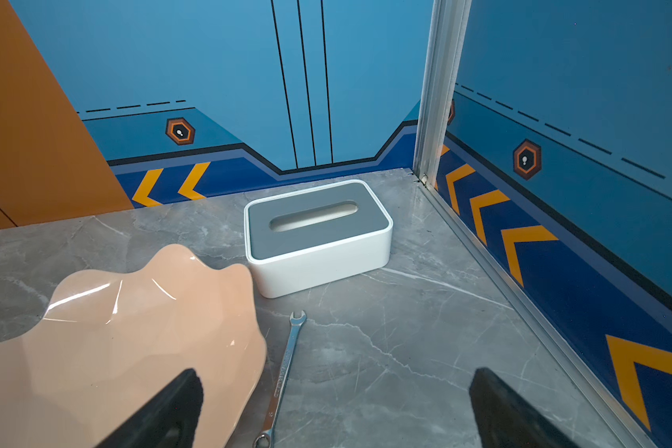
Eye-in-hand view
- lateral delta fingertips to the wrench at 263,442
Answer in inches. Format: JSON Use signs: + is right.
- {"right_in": -2.4}
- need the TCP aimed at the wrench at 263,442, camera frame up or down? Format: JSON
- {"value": "down"}
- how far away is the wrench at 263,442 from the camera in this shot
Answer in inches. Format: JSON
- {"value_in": 8.7}
